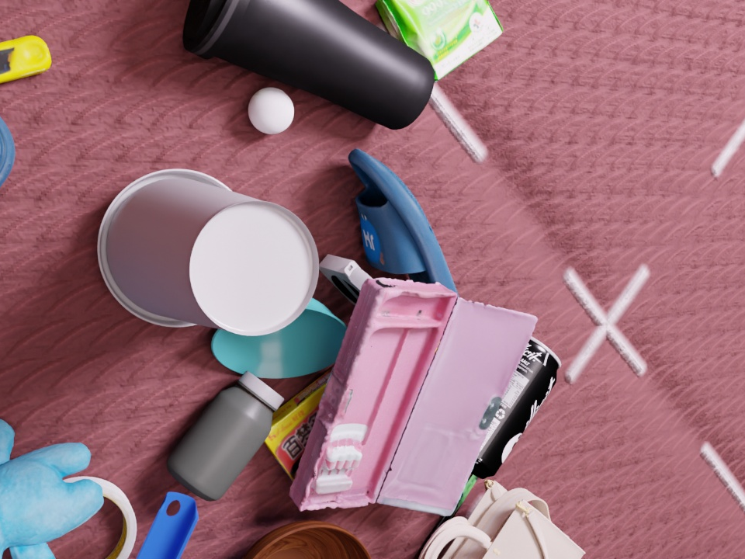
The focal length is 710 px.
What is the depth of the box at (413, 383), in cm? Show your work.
Edges: (436, 284), (355, 508)
True size across the view ≈ 22.0 cm
Size in pixels = √((436 − 355)² + (508 − 284)²) = 238 px
Depth = focal length × true size / size in pixels = 710 × 22.0 / 238 = 65.6 cm
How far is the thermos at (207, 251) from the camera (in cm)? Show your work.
Edges: (98, 251), (317, 251)
True size across the view ≈ 16.1 cm
Size in pixels = 317 − 98 = 219 px
Depth = focal length × true size / size in pixels = 710 × 16.1 / 219 = 52.2 cm
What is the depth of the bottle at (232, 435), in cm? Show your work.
Edges: (266, 384), (186, 489)
True size across the view ≈ 11.7 cm
Size in pixels = √((266 − 186)² + (489 − 384)²) = 132 px
Depth = focal length × true size / size in pixels = 710 × 11.7 / 132 = 62.9 cm
